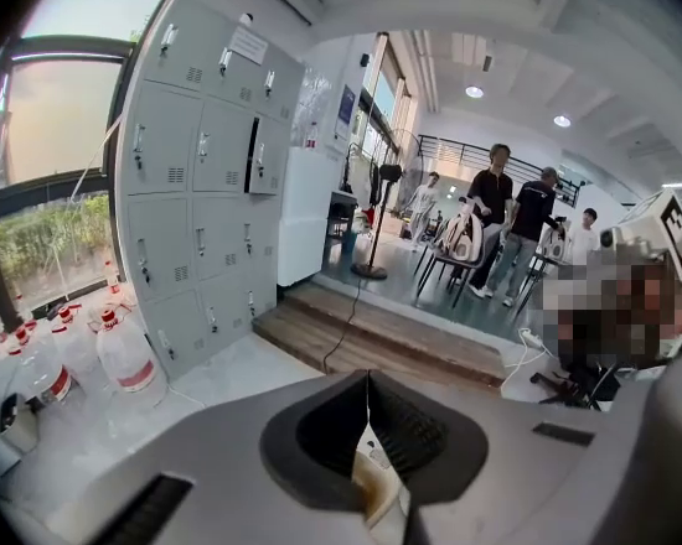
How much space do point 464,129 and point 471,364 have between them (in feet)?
23.273

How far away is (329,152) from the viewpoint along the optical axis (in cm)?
212.6

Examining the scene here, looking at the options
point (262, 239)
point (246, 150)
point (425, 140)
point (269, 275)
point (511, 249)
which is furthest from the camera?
point (425, 140)

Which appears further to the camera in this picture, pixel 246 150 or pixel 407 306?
pixel 407 306

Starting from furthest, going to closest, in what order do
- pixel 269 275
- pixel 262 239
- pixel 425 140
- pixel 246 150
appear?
pixel 425 140
pixel 269 275
pixel 262 239
pixel 246 150

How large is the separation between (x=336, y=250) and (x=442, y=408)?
264.1 centimetres

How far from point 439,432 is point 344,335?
1331 mm

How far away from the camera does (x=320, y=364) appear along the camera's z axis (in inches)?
42.38

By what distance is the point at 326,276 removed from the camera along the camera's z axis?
177.4cm

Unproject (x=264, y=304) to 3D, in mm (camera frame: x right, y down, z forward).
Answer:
(-596, 242, 1412)

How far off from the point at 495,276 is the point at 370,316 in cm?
174.6

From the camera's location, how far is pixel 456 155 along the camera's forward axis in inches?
190.24

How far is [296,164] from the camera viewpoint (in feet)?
3.899

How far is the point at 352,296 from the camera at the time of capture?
166.9cm

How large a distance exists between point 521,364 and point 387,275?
1561 millimetres

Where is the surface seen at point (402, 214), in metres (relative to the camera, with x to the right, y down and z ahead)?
(1.854, -1.792, 5.409)

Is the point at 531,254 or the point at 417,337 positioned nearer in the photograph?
the point at 417,337

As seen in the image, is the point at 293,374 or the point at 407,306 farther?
the point at 407,306

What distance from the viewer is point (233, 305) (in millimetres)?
1149

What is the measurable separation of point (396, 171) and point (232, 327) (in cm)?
189.3

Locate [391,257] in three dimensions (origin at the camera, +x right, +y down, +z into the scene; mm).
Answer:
(788, -249, 2866)

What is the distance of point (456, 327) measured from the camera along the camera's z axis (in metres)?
1.282

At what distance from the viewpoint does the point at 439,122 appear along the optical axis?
4.761 meters
